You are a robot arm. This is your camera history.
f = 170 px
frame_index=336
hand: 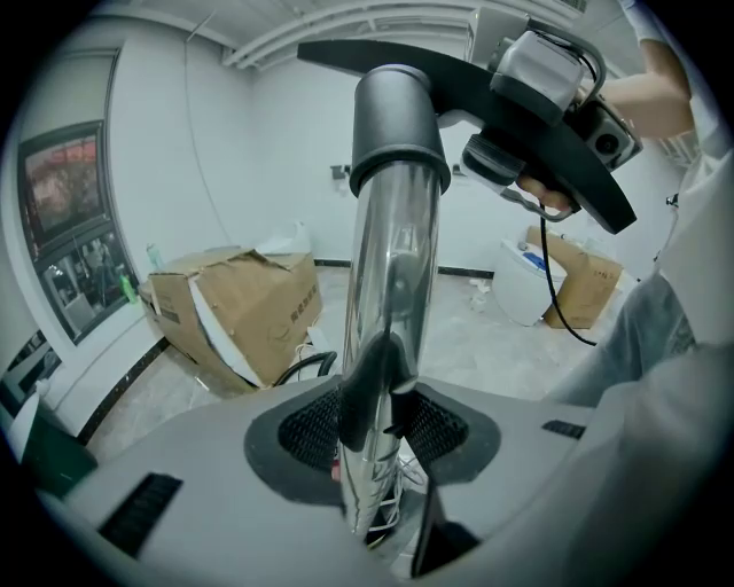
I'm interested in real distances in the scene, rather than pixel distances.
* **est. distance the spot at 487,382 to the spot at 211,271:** 131 cm
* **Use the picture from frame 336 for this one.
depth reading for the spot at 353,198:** 161 cm
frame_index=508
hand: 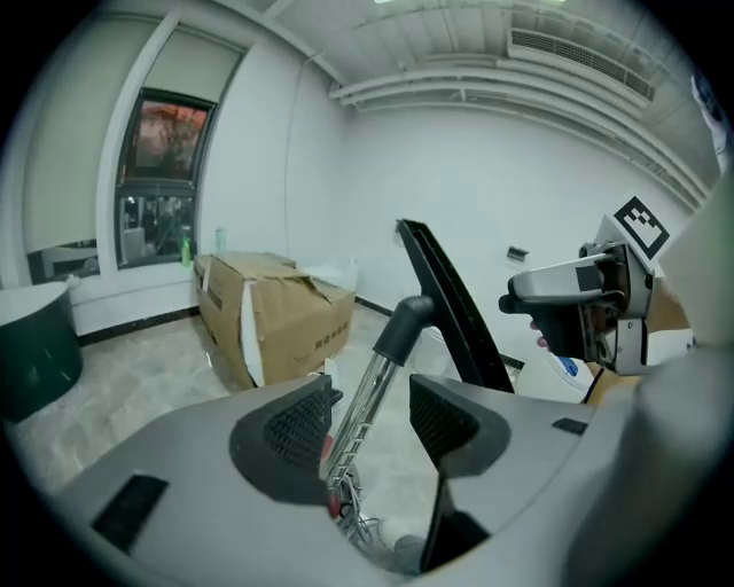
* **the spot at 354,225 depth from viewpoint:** 200 cm
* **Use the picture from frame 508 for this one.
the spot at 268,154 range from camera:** 123 cm
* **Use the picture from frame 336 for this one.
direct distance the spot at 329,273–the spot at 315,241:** 42 cm
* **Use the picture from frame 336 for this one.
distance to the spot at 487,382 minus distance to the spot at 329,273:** -116 cm
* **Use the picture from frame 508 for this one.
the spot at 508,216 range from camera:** 129 cm
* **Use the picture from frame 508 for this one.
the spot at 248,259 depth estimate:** 78 cm
